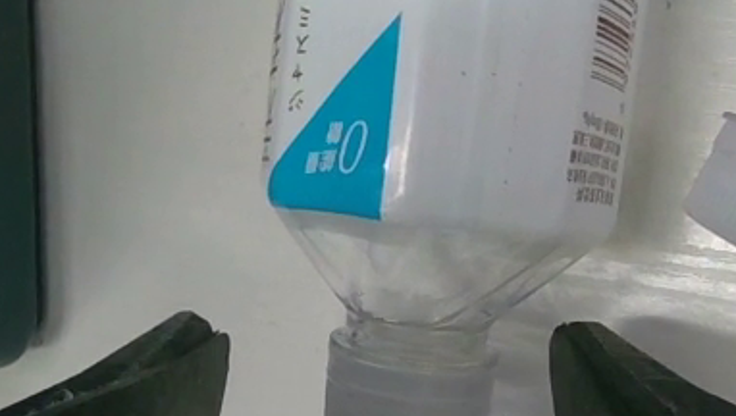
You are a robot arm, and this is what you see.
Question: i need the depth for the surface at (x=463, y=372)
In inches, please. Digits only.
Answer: 5.4

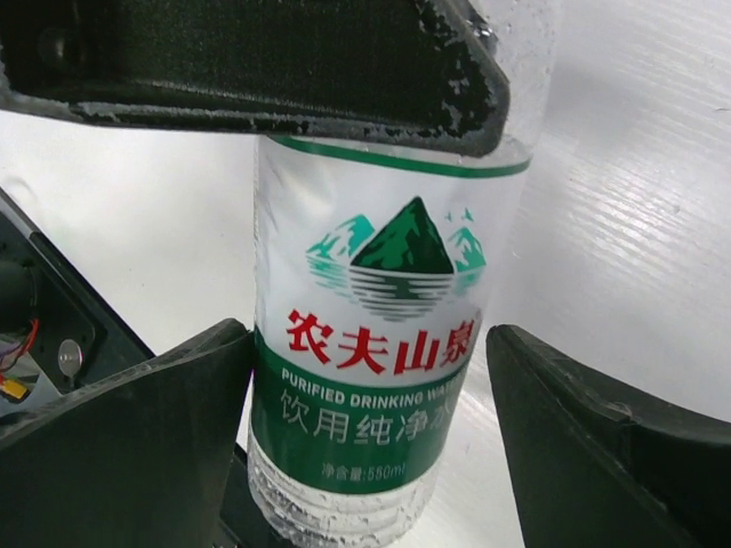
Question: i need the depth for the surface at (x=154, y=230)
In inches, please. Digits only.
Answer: 14.7

